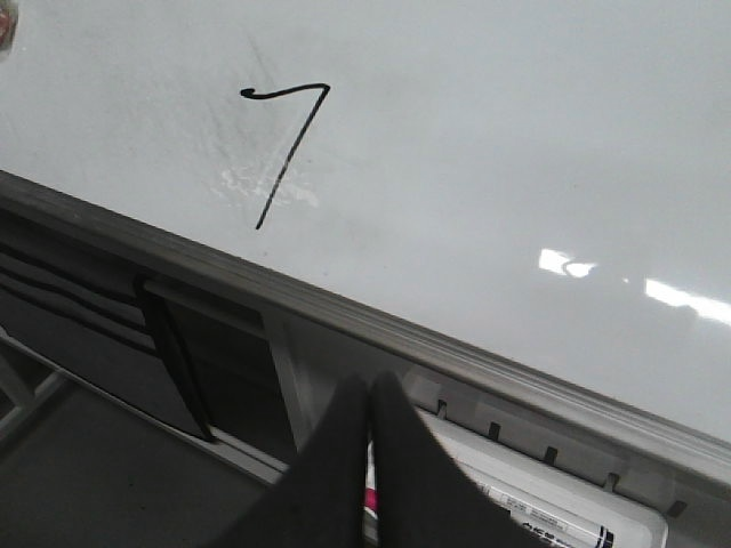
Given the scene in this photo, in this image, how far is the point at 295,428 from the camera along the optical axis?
54.4 centimetres

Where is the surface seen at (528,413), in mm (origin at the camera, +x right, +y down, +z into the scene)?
(79, 76, 280)

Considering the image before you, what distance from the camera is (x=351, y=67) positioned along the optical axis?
0.309m

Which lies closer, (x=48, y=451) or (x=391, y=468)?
(x=391, y=468)

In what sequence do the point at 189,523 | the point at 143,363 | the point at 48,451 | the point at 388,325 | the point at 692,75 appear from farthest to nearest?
1. the point at 48,451
2. the point at 189,523
3. the point at 143,363
4. the point at 388,325
5. the point at 692,75

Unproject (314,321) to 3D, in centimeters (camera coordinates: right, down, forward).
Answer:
(-3.2, 3.4, 32.1)

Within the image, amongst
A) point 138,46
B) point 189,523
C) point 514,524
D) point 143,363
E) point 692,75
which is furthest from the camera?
point 189,523

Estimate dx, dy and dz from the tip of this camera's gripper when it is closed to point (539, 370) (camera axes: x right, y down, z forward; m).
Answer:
(0.082, 0.021, 0.158)

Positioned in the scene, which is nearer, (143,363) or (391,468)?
(391,468)

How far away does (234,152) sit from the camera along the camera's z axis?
34.3 cm

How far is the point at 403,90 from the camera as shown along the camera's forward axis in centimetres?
29.7

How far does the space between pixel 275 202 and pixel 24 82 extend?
23.0 centimetres

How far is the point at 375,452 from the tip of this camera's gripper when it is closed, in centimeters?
3.1

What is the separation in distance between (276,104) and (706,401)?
26.7 cm

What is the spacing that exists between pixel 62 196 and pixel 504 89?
1.026 feet

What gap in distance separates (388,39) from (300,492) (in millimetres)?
271

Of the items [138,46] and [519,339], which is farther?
[138,46]

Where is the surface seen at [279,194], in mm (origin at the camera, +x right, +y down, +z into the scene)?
(-54, -40, 331)

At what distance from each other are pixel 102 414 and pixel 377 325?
1176 mm

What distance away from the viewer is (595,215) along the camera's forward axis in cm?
26.2

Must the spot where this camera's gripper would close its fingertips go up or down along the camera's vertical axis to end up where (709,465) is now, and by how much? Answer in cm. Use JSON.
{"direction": "down", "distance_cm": 5.7}

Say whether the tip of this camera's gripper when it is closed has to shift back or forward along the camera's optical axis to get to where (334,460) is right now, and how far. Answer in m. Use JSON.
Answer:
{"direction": "back", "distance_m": 0.038}

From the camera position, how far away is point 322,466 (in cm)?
7.8

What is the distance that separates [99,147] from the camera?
0.385 metres

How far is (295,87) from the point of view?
1.064 feet

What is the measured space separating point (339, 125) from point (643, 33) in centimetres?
15.4

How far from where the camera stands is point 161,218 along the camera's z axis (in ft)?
1.203
